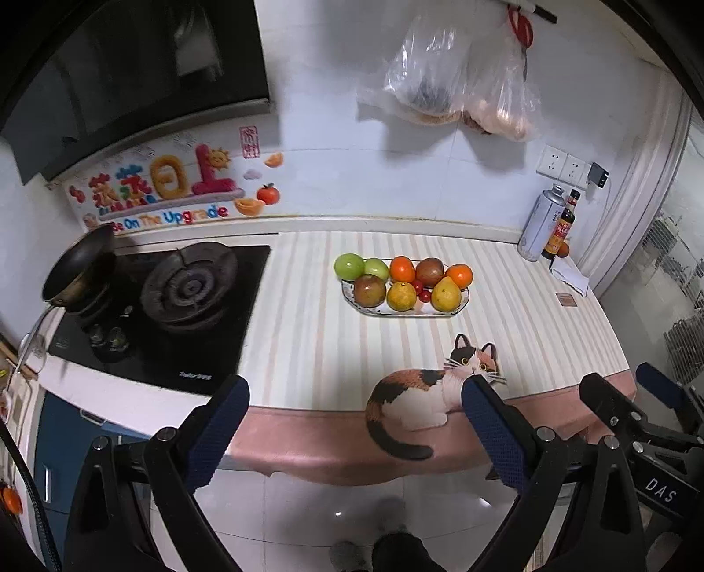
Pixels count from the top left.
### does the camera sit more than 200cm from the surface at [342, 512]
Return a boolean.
false

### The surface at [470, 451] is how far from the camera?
37.0cm

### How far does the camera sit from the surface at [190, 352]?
45.5cm

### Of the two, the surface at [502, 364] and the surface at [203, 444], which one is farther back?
the surface at [502, 364]

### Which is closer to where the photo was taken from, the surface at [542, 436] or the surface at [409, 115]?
the surface at [542, 436]

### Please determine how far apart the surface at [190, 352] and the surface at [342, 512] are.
90.3cm

